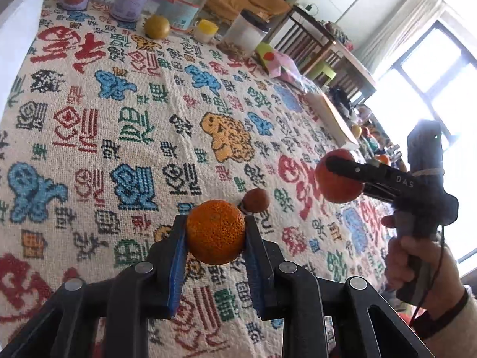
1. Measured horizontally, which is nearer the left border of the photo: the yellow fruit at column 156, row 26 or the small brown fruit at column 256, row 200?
the yellow fruit
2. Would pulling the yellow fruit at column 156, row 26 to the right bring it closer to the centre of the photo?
yes
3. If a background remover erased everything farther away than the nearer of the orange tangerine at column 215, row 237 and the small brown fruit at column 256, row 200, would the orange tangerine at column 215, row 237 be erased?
no
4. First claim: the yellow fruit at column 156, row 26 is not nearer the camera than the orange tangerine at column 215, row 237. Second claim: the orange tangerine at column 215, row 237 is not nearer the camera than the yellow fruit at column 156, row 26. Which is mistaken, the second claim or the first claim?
the second claim
